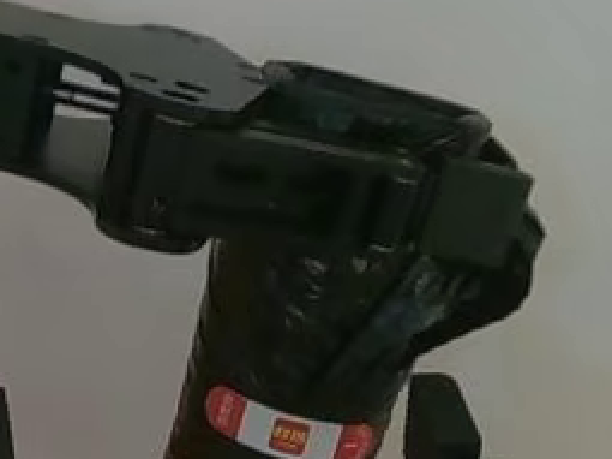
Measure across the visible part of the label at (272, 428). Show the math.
Real size ~ 3.6 cm
Endpoints: (204, 410), (371, 454)
Size in pixels = sqrt((371 - 204)**2 + (454 - 410)**2) = 173 px
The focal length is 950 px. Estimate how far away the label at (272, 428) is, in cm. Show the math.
Depth = focal length * real size / size in pixels = 950 * 3.6 / 173 = 19.8 cm
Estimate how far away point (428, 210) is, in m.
0.168
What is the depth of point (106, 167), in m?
0.160
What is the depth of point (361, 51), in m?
0.308
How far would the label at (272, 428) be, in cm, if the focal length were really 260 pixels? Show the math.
Depth = focal length * real size / size in pixels = 260 * 3.6 / 173 = 5.4 cm
